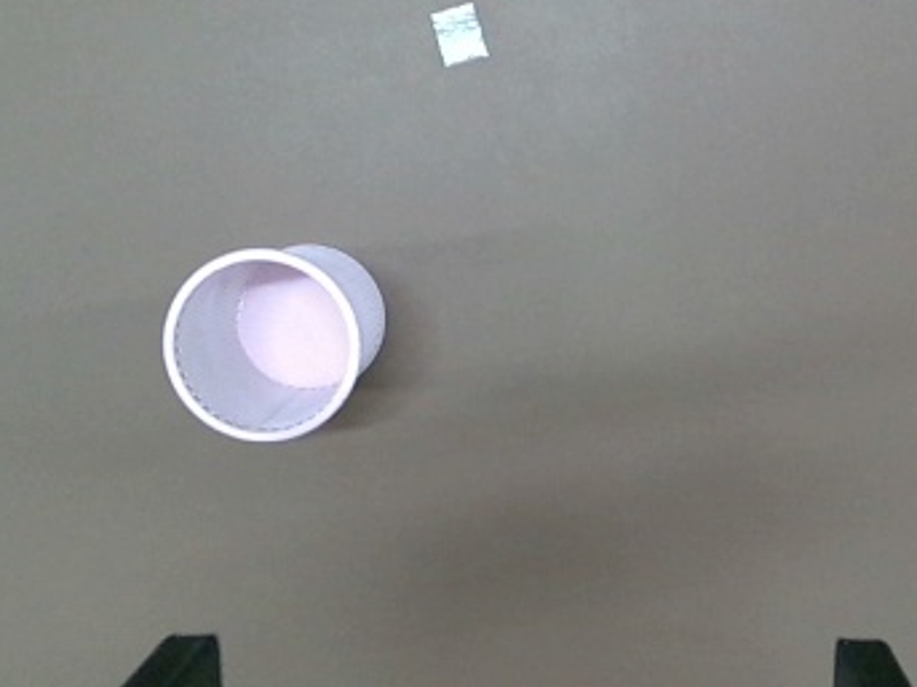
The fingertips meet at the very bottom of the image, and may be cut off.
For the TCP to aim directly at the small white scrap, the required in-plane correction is 6.4 cm left and 15.6 cm up.
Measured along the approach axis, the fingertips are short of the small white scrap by 40.5 cm.
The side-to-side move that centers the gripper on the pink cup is 16.1 cm left.
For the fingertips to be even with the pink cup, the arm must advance 38.4 cm.
